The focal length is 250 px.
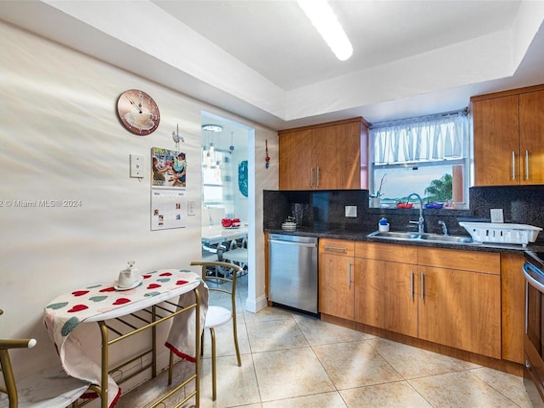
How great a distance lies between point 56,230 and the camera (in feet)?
4.43

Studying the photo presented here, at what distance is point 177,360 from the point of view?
200 cm

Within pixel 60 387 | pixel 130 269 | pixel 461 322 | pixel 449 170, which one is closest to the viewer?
pixel 60 387

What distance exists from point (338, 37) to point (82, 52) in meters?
1.49

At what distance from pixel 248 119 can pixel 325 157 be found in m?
0.95

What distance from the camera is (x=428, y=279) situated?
2109mm

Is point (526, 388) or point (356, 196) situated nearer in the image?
point (526, 388)

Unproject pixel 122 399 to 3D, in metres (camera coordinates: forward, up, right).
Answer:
(1.58, -1.24, -0.95)

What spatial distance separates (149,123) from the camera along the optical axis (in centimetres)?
178

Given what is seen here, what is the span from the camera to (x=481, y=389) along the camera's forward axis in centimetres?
173

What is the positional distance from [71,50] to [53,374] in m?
1.70

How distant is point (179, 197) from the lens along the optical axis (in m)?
2.00

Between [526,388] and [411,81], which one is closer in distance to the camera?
[526,388]

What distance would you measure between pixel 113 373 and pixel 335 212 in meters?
2.61

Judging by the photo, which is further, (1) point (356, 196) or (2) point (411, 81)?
(1) point (356, 196)

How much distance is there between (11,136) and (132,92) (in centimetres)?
72

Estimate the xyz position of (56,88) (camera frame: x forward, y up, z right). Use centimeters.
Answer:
(135, 63, -118)

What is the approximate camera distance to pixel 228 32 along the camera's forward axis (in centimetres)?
181

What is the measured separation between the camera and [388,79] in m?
2.23

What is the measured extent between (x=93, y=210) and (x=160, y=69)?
101 centimetres

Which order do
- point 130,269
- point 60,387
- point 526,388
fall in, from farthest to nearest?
1. point 526,388
2. point 130,269
3. point 60,387

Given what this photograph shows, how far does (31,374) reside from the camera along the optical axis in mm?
1208

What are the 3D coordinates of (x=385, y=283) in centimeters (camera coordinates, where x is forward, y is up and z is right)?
(229, -70, 101)
